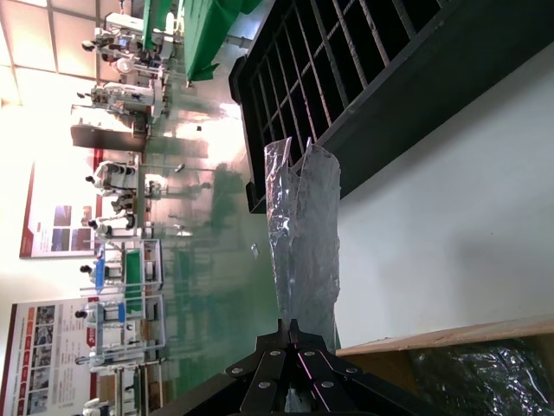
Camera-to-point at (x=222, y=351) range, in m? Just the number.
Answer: 3.56
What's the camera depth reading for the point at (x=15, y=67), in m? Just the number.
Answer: 5.89
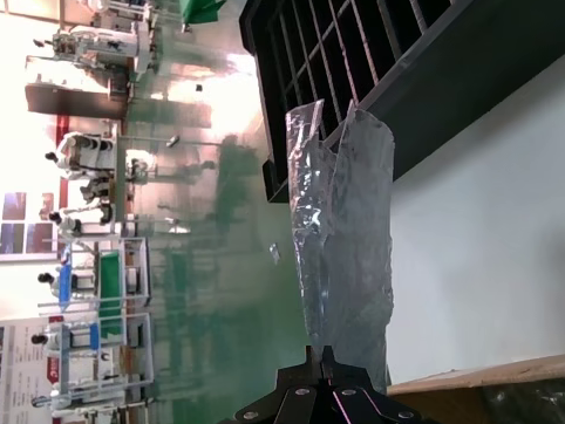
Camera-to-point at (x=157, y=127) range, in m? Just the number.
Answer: 5.92
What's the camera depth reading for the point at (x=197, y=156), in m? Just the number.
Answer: 4.52
